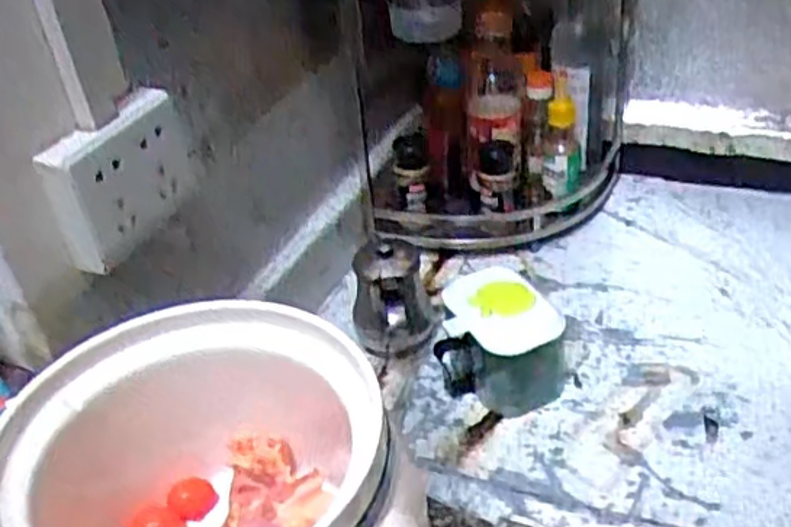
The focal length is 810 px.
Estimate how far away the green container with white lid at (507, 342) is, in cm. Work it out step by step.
Opposite edges: (501, 266), (501, 416)
Real size ≈ 13.5 cm
Size in pixels = 416 - 266 = 150 px
Distance = focal length · real size / size in pixels = 810 · 13.5 / 150 = 72.9 cm
